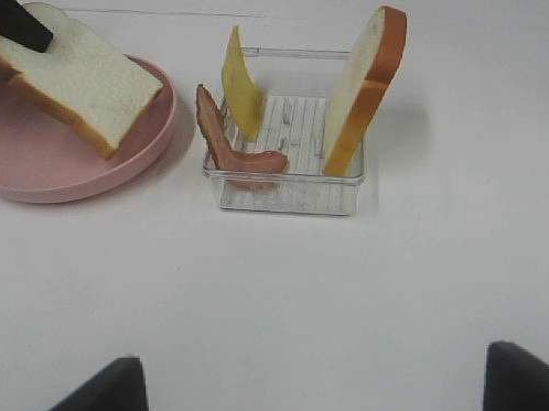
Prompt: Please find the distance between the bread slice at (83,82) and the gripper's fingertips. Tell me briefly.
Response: From the end effector fingertips to the bread slice at (83,82) it is 44.2 cm.

